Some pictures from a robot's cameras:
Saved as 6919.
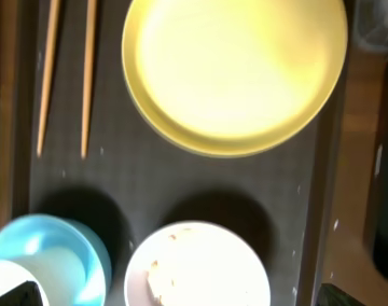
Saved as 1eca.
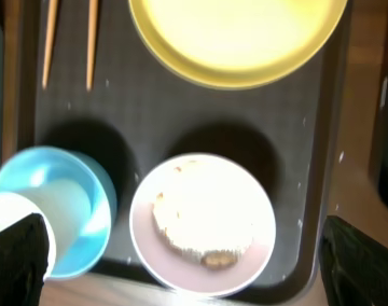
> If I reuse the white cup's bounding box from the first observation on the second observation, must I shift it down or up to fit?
Up.
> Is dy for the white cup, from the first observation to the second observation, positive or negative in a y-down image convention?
Negative.
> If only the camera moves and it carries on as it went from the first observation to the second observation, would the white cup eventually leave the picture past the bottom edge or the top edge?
The top edge.
